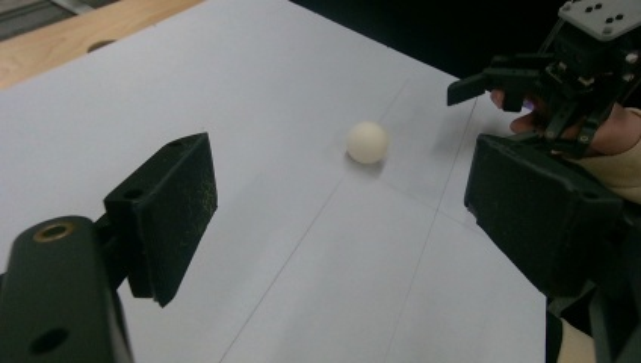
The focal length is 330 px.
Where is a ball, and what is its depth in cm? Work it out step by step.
Location: (366, 144)
Opposite edges: (368, 121), (368, 165)
Apparent size = 165 − 121 = 44 px
Real size ≈ 4.1 cm
Depth = focal length × real size ÷ apparent size = 330 × 4.1 ÷ 44 = 30.7 cm
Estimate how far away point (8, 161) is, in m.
0.25
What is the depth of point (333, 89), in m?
0.39
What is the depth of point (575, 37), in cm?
26.7
